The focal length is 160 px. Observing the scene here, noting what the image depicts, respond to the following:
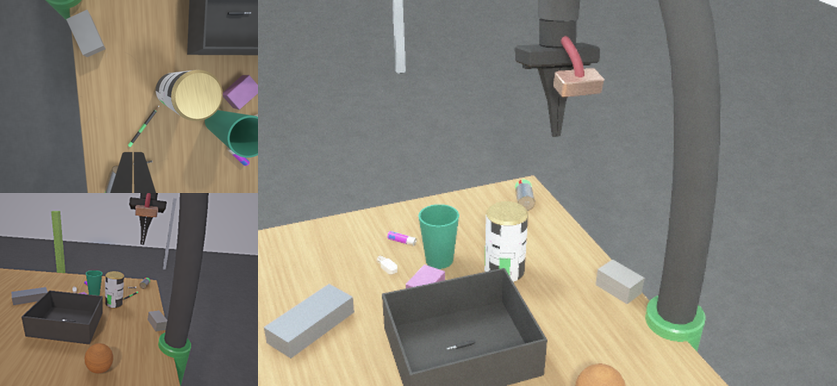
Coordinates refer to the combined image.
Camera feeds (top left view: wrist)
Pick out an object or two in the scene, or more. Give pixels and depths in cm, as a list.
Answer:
- can (190, 94): 20.5 cm
- bin (222, 27): 31.1 cm
- plug (238, 12): 30.2 cm
- block (86, 34): 28.1 cm
- cup (239, 133): 29.5 cm
- battery (241, 159): 33.0 cm

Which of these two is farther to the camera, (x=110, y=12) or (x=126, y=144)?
(x=126, y=144)

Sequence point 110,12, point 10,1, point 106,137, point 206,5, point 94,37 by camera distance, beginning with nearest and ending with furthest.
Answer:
point 206,5
point 94,37
point 110,12
point 106,137
point 10,1

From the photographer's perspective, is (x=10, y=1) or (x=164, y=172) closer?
(x=164, y=172)

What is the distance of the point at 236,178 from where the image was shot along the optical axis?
0.350 m

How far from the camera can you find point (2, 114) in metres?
1.184

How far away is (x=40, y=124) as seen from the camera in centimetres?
119.6

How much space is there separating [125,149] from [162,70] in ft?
0.586

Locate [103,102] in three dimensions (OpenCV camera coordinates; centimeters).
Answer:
(-5.0, 1.1, 32.7)

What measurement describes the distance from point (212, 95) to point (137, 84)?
0.149 meters

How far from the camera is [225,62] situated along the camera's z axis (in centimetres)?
32.2

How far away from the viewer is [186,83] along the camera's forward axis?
203 millimetres

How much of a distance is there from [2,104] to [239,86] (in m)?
1.413

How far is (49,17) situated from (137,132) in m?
1.139

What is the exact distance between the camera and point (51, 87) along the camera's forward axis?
1.167 meters

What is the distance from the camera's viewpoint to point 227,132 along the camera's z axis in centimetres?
24.3

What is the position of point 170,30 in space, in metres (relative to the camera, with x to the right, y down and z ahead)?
(0.079, -0.126, 0.314)

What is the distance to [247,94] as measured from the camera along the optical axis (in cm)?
30.9
